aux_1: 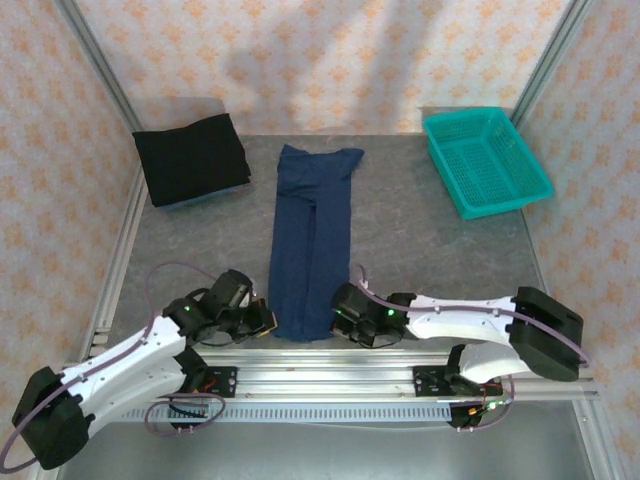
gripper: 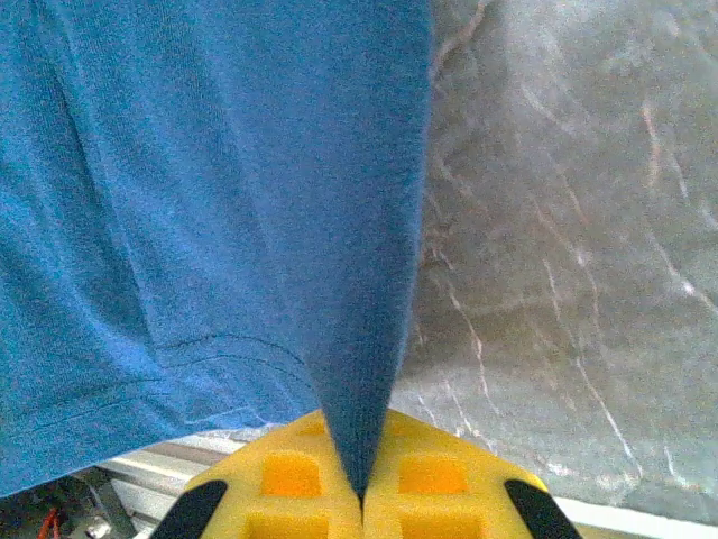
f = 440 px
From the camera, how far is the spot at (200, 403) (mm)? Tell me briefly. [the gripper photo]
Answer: The camera depth at the spot at (200, 403) is 151 mm.
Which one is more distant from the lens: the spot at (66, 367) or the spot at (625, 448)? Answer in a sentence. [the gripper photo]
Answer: Given the spot at (66, 367) and the spot at (625, 448), the farther one from the lens is the spot at (66, 367).
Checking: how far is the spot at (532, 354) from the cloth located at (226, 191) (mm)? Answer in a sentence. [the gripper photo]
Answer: Measured point to point, the spot at (532, 354) and the cloth located at (226, 191) are 86 mm apart.
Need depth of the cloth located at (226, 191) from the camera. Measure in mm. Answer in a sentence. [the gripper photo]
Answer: In camera coordinates, the cloth located at (226, 191) has a depth of 116 mm.
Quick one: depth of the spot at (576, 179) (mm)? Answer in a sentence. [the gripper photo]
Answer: Along the camera's viewing axis, the spot at (576, 179) is 80 mm out.
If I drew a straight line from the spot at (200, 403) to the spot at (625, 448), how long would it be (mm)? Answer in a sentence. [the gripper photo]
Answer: The distance of the spot at (200, 403) from the spot at (625, 448) is about 127 mm.
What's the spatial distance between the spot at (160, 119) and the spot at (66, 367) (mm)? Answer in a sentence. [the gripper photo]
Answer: Measured in 3D, the distance from the spot at (160, 119) to the spot at (66, 367) is 106 mm.
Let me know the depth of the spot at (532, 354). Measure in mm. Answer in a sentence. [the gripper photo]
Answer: The z-distance from the camera to the spot at (532, 354) is 98 mm.
